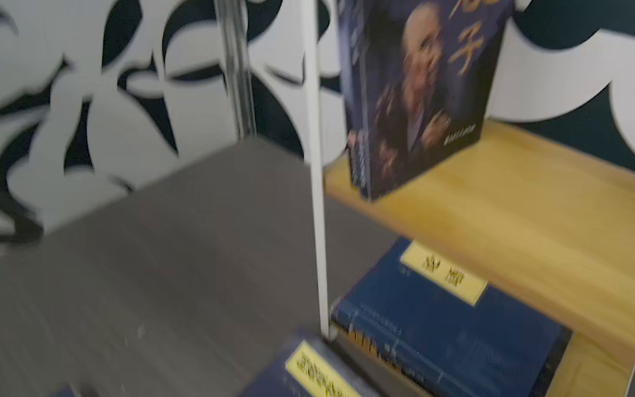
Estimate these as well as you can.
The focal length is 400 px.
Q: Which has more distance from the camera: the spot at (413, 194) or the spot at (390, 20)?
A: The spot at (413, 194)
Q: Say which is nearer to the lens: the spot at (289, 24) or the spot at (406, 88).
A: The spot at (406, 88)
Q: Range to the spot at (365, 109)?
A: 11.0 inches
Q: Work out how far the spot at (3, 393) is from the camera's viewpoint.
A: 16.6 inches
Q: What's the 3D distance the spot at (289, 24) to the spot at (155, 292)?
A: 17.2 inches
